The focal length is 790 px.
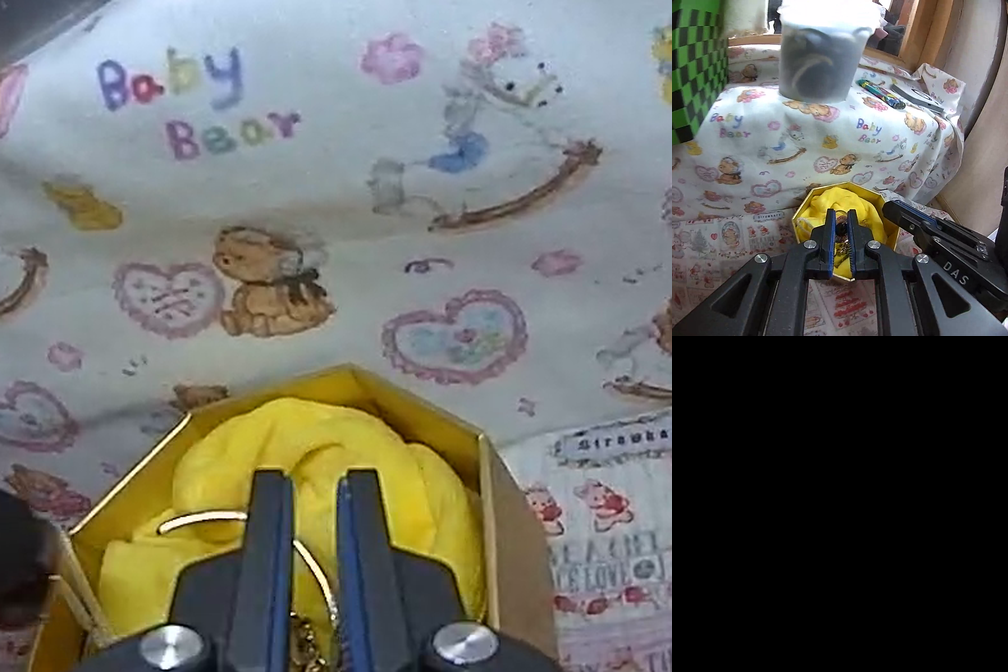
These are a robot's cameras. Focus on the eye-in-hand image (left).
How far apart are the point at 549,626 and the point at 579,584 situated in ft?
0.064

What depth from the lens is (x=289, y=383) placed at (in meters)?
0.203

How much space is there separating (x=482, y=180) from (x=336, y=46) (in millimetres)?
40

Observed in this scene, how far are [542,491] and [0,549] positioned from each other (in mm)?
134

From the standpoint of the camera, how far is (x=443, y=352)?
0.648ft

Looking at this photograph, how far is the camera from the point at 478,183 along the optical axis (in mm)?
153

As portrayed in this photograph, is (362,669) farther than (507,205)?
No

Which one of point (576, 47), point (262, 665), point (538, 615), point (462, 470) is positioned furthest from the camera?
point (462, 470)

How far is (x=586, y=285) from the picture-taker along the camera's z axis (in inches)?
6.94

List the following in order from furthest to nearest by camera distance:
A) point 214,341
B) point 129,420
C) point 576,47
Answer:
1. point 129,420
2. point 214,341
3. point 576,47

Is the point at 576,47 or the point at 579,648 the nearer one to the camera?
the point at 576,47

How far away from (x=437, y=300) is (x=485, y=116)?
56mm

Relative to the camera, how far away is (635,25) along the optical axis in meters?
0.126

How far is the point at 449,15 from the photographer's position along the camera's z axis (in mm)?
128

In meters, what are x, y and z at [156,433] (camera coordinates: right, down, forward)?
(-0.054, 0.030, 0.231)

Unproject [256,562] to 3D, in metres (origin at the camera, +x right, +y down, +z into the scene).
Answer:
(-0.010, 0.028, 0.094)

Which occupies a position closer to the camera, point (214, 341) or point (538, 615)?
point (538, 615)

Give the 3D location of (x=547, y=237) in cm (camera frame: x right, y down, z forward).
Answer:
(4.6, -2.1, 16.4)

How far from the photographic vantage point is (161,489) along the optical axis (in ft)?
0.697

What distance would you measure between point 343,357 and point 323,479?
31 mm

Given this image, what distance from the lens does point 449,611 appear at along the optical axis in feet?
0.299

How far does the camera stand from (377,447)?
187 millimetres

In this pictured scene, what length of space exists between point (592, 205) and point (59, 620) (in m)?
0.162
